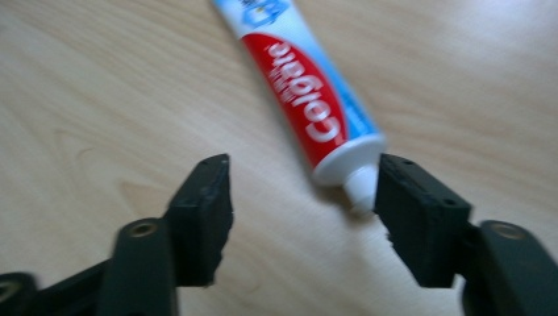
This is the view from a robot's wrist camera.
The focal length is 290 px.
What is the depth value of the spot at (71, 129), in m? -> 0.196 metres
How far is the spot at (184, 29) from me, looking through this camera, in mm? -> 223 millimetres
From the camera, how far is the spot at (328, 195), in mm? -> 155 millimetres
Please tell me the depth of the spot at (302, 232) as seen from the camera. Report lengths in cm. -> 14.9 centimetres
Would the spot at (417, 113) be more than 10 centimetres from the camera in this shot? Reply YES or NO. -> YES
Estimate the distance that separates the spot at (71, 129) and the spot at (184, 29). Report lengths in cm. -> 11.0 centimetres
